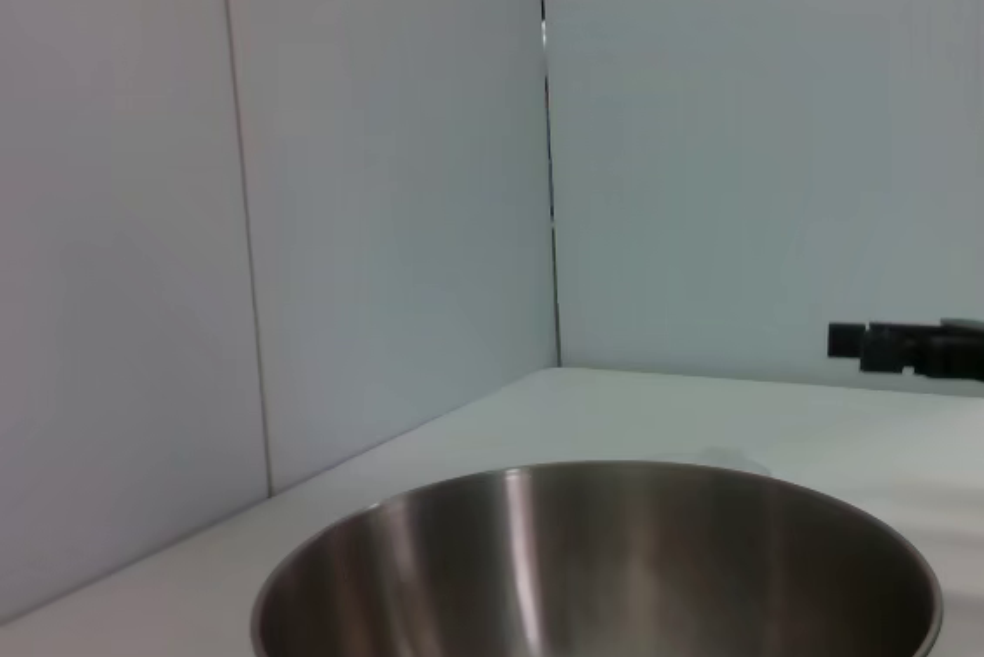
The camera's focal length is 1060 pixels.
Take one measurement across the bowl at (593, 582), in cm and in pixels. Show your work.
Actual size ≈ 21.3 cm
Edge pixels: (269, 577), (934, 577)
Apparent size = 934 - 269 = 665 px
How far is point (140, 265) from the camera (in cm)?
61.3
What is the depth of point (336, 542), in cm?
38.9
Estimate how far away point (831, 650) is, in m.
0.386
